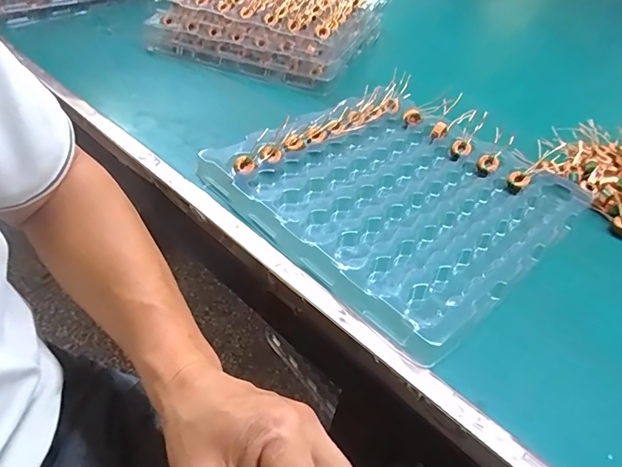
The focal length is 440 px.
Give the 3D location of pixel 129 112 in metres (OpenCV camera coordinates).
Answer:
(-0.216, -0.144, 0.522)

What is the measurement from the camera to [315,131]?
480mm

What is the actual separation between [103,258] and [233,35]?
1.351 feet

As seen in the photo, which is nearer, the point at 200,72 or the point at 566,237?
the point at 566,237

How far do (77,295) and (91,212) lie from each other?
65 mm

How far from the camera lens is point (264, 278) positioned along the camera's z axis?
358mm

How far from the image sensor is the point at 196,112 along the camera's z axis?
1.773 ft

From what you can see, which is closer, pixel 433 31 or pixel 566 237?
pixel 566 237

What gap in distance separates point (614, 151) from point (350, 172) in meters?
0.321

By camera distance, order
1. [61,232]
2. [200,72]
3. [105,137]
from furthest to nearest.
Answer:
[200,72] > [105,137] > [61,232]

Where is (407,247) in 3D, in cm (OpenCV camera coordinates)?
(8.2, 1.2, 37.3)

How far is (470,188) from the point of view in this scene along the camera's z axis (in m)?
0.436

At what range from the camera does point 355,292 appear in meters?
0.337

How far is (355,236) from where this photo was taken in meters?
0.377

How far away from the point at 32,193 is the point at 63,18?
523 mm

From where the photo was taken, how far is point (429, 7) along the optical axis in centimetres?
142.4

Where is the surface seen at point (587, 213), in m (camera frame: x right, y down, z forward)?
(0.274, -0.019, 0.435)

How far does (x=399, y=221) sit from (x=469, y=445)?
0.201 m

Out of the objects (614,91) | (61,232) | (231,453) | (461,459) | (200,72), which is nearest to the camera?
(231,453)

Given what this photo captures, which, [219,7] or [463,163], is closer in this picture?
[463,163]

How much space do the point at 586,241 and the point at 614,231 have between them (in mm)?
38

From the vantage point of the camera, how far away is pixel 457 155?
0.492m

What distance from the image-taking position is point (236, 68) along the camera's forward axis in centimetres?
60.2
